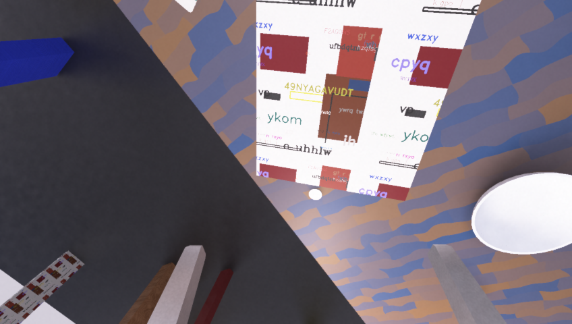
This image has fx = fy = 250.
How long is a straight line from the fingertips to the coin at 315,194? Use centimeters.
26.0 centimeters.

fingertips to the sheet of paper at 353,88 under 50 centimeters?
Yes.

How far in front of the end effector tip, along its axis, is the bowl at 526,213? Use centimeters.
14.5 centimeters.

